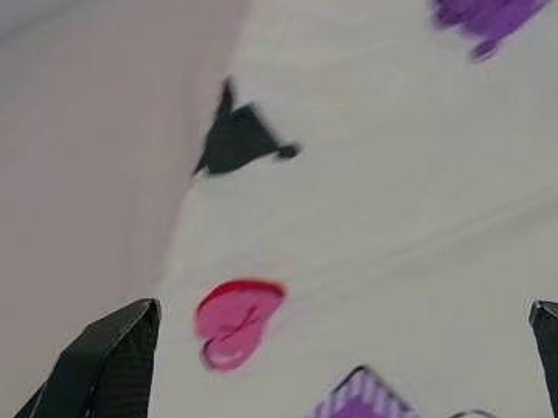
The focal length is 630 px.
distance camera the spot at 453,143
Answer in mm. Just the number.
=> 401
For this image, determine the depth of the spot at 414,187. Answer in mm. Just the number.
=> 395
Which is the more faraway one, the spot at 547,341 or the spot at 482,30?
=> spot at 482,30
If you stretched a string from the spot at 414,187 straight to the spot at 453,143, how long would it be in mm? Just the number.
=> 39
